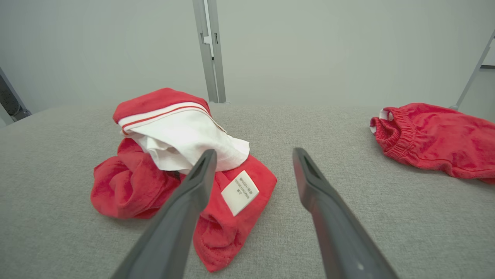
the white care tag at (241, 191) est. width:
3.1 cm
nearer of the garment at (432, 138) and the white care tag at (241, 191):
The white care tag
